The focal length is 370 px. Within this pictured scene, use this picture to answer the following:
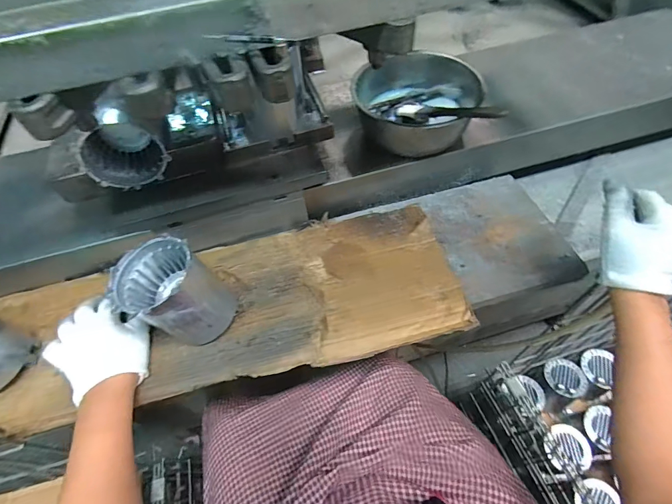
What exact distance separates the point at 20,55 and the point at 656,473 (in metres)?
0.61

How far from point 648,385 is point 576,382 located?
0.53 m

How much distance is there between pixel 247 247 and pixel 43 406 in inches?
12.07

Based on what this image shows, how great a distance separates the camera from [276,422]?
598 millimetres

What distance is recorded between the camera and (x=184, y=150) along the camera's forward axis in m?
0.50

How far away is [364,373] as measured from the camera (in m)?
0.64

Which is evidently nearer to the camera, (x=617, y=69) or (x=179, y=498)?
(x=617, y=69)

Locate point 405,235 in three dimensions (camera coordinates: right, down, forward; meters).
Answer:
(0.102, -0.025, 0.546)

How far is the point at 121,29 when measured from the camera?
26.2 cm

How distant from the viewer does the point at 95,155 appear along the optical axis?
462mm

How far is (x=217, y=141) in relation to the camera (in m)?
0.51

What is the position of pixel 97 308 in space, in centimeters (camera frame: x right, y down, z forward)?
(-29.7, 7.1, 46.3)

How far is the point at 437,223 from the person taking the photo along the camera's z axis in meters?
0.56

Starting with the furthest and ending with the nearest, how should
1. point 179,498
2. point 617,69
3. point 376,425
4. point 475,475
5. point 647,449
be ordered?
point 179,498, point 617,69, point 376,425, point 475,475, point 647,449

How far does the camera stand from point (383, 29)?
0.32m

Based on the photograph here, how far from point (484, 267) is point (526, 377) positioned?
46.6 cm

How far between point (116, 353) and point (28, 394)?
121 millimetres

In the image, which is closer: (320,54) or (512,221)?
(512,221)

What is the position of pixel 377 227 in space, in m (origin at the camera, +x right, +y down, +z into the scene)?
(0.062, -0.036, 0.557)

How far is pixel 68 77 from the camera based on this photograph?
27.8 cm

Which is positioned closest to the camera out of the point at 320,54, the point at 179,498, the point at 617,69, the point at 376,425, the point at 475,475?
the point at 475,475

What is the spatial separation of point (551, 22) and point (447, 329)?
1.01 m

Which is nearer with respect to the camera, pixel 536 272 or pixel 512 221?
pixel 536 272
